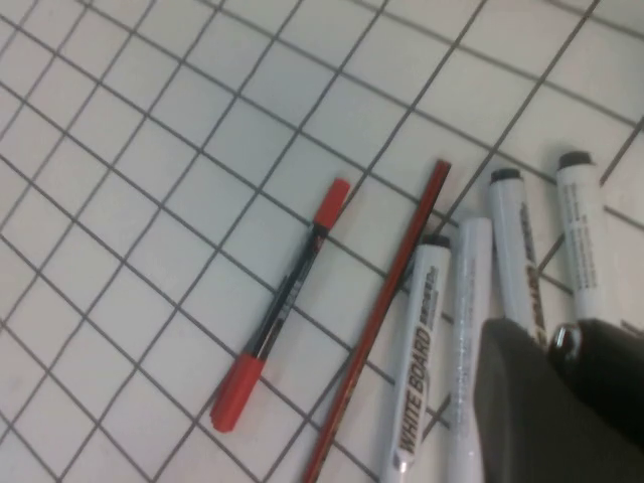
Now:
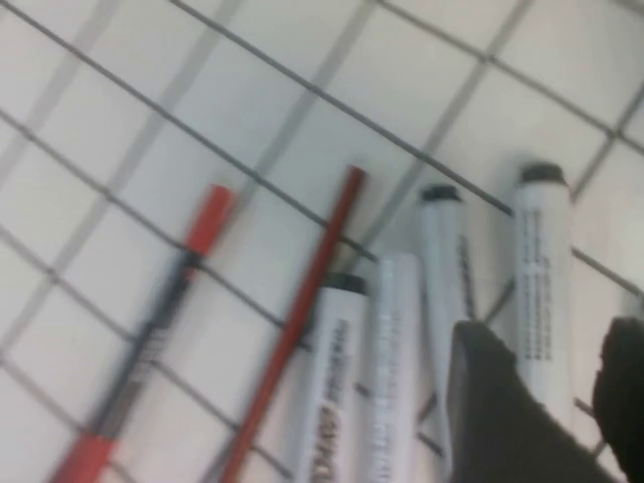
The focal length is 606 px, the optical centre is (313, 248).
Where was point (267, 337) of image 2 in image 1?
[374, 285]
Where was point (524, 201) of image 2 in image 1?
[564, 179]
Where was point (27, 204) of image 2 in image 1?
[200, 198]
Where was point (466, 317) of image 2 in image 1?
[527, 260]
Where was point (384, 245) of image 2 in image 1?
[463, 213]
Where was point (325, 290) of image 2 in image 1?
[419, 247]
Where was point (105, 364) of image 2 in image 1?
[256, 309]
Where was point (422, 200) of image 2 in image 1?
[492, 180]
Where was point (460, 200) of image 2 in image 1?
[521, 179]
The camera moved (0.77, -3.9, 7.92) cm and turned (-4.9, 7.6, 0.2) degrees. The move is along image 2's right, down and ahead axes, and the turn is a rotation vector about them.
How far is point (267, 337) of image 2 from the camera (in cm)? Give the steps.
Same point in image 1: (374, 285)
Lens distortion: small
Corrected for the turn = (374, 285) rotated by (4.9, -7.6, -0.2) degrees = (293, 233)
Parallax in y = 233 - 337 = -104 px
Pixels from centre = 233 - 248 = -15 px
Depth = (focal length * move down - pixels from centre * move ahead) / parallax = (606 * (-3.9) - (-15) * 7.92) / (-104) = (-2363.4 - (-118.8)) / (-104) = -2244.6 / (-104) = 21.6 cm
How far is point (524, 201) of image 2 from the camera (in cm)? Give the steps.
Same point in image 1: (564, 179)
Lens distortion: small
Corrected for the turn = (564, 179) rotated by (4.9, -7.6, -0.2) degrees = (476, 129)
Parallax in y = 129 - 201 = -72 px
Pixels from centre = 129 - 248 = -119 px
Depth = (focal length * move down - pixels from centre * move ahead) / parallax = (606 * (-3.9) - (-119) * 7.92) / (-72) = (-2363.4 - (-942.48)) / (-72) = -1420.92 / (-72) = 19.7 cm
